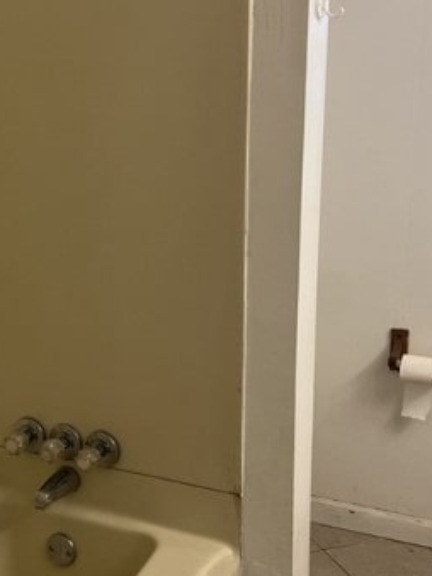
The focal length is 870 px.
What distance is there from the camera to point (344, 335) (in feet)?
8.11

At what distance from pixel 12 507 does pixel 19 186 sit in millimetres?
696

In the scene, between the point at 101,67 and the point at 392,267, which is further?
the point at 392,267

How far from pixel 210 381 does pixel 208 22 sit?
66 centimetres

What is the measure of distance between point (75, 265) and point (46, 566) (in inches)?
25.9

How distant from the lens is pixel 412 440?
2.47m

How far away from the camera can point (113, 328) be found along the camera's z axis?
1.75 meters

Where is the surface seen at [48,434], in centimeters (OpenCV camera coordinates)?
(-36, 32, 185)

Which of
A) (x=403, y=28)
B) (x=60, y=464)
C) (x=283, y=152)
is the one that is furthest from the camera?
(x=403, y=28)

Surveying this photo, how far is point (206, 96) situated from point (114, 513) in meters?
0.87

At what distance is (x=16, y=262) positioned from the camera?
180 cm

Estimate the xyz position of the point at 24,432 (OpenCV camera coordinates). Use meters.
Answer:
(-0.41, 0.31, 1.83)

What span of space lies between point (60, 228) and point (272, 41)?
21.8 inches

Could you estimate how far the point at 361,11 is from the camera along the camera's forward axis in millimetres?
2274

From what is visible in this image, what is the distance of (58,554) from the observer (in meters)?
1.82

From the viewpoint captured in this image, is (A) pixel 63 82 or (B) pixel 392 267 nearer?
(A) pixel 63 82

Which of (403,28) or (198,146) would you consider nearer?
(198,146)

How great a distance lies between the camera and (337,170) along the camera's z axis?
239 cm

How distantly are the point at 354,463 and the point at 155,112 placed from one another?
4.42 feet

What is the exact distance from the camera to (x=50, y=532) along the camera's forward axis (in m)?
1.83

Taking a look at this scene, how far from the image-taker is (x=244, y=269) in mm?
1620

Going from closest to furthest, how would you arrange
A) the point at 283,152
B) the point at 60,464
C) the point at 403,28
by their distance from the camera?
the point at 283,152 < the point at 60,464 < the point at 403,28

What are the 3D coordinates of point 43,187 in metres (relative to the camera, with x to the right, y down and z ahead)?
(-0.35, -0.20, 1.74)
